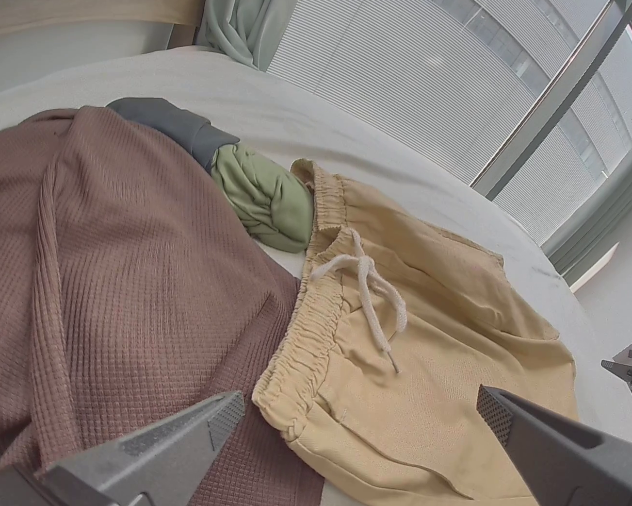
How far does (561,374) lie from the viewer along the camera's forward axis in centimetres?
24.4

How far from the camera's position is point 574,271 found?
1.335 meters

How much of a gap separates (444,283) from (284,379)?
0.188 meters

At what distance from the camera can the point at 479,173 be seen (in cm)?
125.2

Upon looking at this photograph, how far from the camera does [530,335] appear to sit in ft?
0.861

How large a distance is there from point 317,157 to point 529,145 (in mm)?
1310

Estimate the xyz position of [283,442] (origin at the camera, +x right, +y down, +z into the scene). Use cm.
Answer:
(-2.0, 9.5, 10.8)

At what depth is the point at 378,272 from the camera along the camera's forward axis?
0.771 feet

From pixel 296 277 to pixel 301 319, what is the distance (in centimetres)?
5.5

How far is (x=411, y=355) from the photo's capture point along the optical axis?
198mm

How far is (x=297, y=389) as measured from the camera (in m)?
0.121

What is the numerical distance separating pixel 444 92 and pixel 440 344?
1273 millimetres

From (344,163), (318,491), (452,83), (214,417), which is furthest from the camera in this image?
(452,83)

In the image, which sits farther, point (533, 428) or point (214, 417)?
point (214, 417)

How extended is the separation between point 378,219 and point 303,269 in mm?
91

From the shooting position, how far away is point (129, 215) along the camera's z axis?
0.127 metres

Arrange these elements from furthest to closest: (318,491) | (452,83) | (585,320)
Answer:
1. (452,83)
2. (585,320)
3. (318,491)

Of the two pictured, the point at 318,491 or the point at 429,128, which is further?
the point at 429,128

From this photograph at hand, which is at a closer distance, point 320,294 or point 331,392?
point 331,392

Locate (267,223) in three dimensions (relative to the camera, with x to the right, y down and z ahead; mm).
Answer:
(-43, -27, 225)

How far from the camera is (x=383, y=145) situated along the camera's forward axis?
0.755 m

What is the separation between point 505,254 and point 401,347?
0.568 metres

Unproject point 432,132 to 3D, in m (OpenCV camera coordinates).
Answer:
(0.578, -0.628, 1.136)
